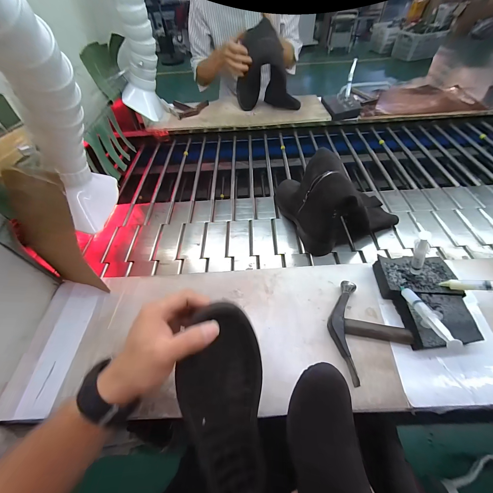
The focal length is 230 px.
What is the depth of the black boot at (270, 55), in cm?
89.5
